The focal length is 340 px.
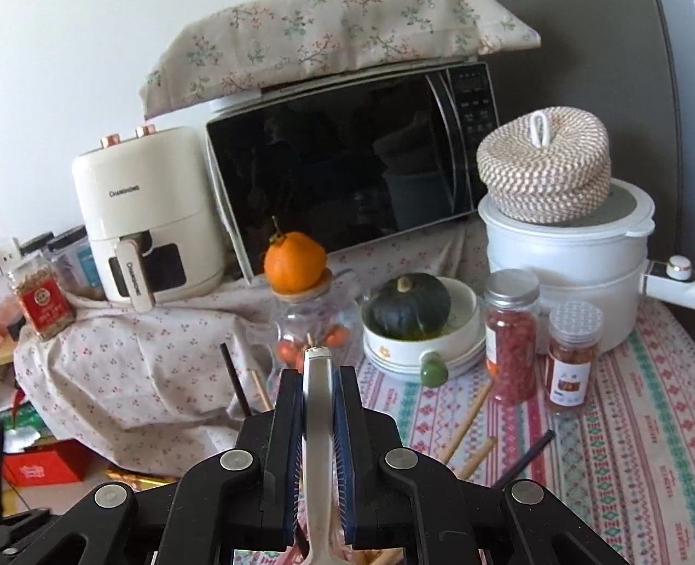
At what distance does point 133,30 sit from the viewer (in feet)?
2.261

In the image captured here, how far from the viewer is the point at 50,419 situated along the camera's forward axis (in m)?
0.573

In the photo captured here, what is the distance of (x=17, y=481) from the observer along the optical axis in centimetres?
70.5

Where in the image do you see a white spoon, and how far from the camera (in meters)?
(318, 449), 0.111 meters

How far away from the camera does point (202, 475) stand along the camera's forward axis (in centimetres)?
7.0

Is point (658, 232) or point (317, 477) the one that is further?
point (658, 232)

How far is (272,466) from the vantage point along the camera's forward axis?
75mm

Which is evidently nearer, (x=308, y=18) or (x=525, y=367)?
(x=525, y=367)

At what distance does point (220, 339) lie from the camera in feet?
2.038

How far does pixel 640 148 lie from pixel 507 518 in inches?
26.27

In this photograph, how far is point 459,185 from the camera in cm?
63.4

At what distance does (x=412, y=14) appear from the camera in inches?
19.37

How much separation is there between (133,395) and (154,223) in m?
0.300

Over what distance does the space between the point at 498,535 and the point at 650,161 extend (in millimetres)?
661

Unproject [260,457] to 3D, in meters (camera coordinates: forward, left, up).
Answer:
(0.080, 0.018, -0.038)

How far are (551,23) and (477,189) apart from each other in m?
0.364

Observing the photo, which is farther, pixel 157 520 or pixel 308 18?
pixel 308 18

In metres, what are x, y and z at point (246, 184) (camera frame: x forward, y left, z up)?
(0.552, 0.143, 0.140)
